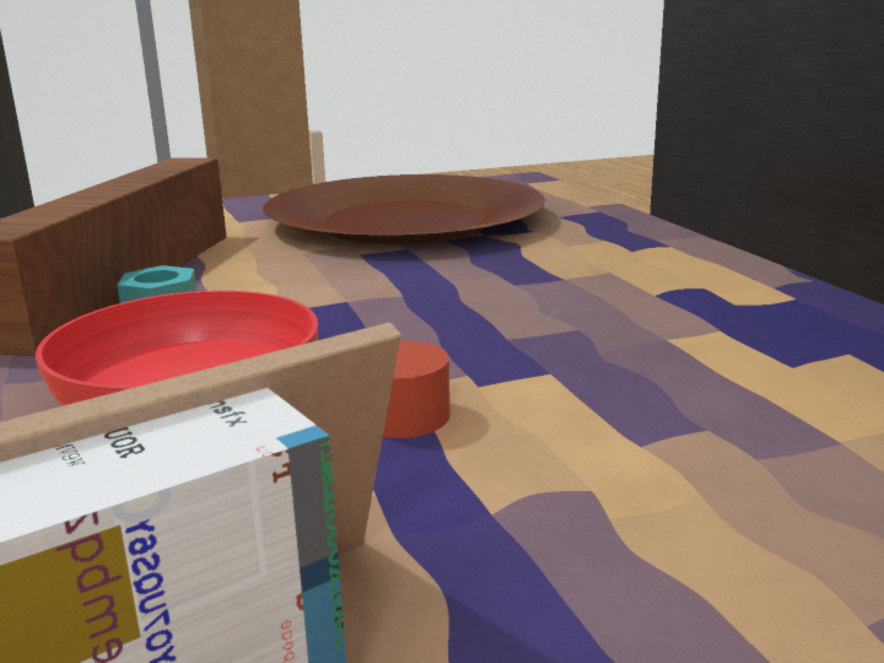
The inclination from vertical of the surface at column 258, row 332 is 27°.
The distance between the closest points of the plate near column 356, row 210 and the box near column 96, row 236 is 0.029 meters.
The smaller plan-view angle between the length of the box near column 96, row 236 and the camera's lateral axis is 80°.
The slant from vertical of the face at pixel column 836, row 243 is 0°.
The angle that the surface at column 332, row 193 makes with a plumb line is 74°.
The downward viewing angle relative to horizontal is 21°.
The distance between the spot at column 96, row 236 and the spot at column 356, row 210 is 0.262 meters.
